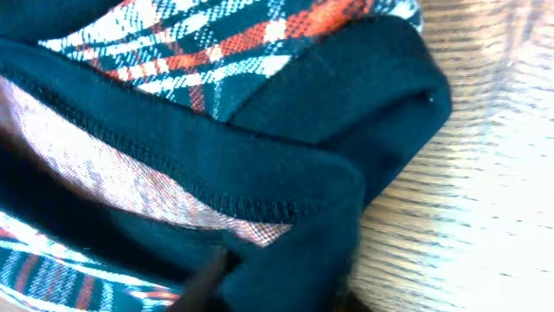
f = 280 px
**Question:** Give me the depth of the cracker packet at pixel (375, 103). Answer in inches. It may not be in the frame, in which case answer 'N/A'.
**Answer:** N/A

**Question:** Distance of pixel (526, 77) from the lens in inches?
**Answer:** 2.4 inches.

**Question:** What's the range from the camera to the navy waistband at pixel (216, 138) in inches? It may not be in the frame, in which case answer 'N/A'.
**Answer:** 3.4 inches.

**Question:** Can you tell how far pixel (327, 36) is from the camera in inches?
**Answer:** 2.6 inches.

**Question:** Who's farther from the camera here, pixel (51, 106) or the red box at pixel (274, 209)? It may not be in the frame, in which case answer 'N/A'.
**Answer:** N/A

